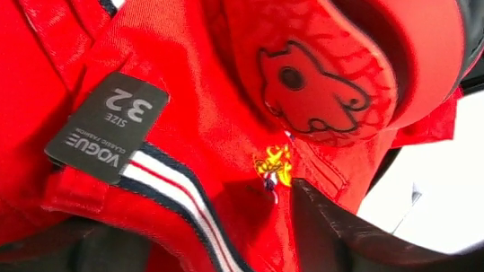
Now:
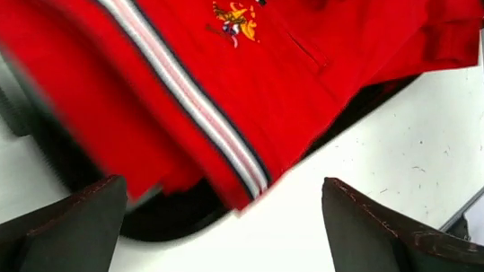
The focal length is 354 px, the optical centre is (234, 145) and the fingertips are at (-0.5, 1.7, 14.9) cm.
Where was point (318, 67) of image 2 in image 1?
[337, 191]
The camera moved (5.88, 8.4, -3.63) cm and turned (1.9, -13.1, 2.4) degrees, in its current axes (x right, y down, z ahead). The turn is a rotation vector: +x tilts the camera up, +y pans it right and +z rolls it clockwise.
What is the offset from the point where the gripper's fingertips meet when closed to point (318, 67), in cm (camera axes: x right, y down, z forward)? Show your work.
In image 1: (337, 191)
Lens distortion: small
Corrected for the turn = (337, 191) rotated by (-1.9, 13.1, -2.4) degrees = (436, 202)
Shift in y = 202 - 67 = 135 px
Pixels from centre = 202 - 145 = 57 px
Depth = (focal length × move down - pixels from centre × move ahead) / shift = (354 × 8.4 - 57 × (-3.63)) / 135 = (2973.6 - (-206.91)) / 135 = 3180.51 / 135 = 23.6 cm
Right of the camera = (x - centre x) × depth / focal length = (318 - 234) × 23.6 / 354 = 5.6 cm
Down from the camera = (y - centre y) × depth / focal length = (67 - 145) × 23.6 / 354 = -5.2 cm
Offset = (right, down, depth) - fingertips = (5.6, -5.2, 23.6) - (-0.5, 1.7, 14.9) = (6.1, -6.9, 8.7) cm
Between the fingers? no
